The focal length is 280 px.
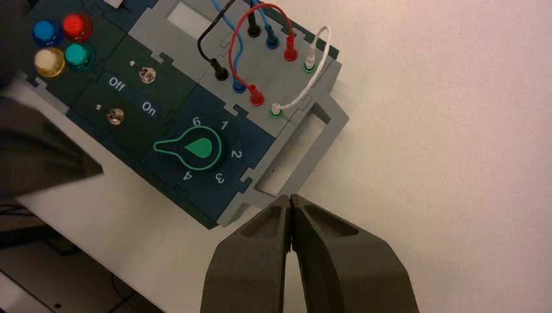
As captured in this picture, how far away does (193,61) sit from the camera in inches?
11.30

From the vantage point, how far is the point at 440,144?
34.4 centimetres

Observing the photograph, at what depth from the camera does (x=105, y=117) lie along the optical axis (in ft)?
0.944

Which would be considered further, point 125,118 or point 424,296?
point 424,296

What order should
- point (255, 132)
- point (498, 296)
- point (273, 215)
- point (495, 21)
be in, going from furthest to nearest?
point (495, 21) → point (498, 296) → point (255, 132) → point (273, 215)

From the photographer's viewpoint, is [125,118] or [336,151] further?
[336,151]

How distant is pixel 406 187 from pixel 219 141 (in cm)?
23.7

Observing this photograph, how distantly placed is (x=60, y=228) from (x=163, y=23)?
302 millimetres

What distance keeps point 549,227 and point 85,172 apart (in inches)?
19.02

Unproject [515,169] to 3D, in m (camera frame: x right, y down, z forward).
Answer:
(0.296, 0.014, 0.334)

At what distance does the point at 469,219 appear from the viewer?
0.332 metres

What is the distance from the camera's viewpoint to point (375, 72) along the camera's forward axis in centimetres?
35.9

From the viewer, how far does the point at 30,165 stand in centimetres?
15.5

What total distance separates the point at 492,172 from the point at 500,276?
0.122m

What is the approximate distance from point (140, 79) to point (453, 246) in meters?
0.406

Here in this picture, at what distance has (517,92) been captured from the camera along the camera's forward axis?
1.125 feet

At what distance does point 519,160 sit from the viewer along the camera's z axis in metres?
0.334

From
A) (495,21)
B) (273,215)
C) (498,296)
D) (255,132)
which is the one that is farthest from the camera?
(495,21)

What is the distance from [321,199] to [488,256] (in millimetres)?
207

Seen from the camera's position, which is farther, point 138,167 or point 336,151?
point 336,151

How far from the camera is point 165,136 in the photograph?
0.280 meters

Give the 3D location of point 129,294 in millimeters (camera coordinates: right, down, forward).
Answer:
(-290, 279, 561)

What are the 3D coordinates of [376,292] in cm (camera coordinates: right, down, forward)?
(2.6, 3.4, 6.9)
